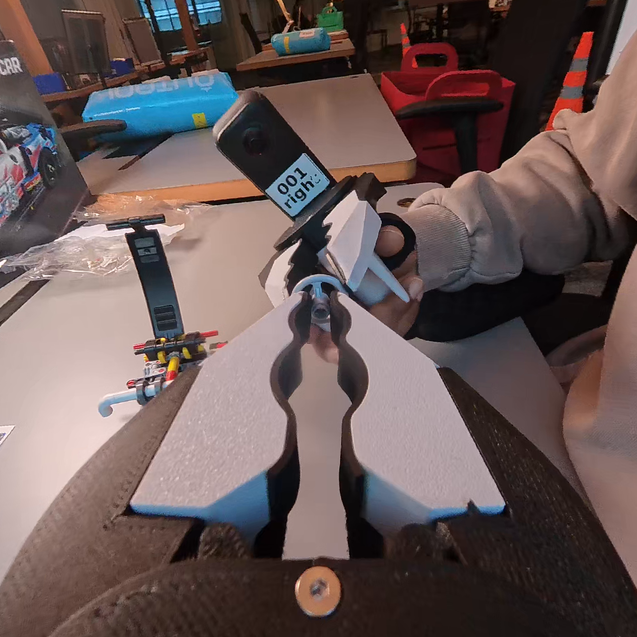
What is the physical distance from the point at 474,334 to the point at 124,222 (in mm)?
300

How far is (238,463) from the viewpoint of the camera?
0.070 meters

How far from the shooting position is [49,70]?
11.209 ft

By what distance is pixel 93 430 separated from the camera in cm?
31.4

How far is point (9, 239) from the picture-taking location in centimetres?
54.5

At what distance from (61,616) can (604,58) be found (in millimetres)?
785

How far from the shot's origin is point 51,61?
381.1cm

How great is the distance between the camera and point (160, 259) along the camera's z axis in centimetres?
29.5

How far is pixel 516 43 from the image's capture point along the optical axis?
1.060 metres

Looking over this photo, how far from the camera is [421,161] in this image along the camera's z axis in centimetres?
104.8

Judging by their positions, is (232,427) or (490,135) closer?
(232,427)

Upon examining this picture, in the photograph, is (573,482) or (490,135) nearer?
(573,482)

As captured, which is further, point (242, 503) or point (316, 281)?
point (316, 281)

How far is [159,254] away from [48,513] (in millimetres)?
257

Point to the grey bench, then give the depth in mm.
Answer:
(40, 369), 384 mm

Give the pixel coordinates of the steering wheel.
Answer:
(312, 282)

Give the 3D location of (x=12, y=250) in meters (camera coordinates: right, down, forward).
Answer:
(-0.435, -0.094, 0.550)

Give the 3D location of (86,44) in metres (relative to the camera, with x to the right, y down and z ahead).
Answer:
(-1.430, -1.685, 2.438)

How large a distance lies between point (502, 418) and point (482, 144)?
1.136 meters
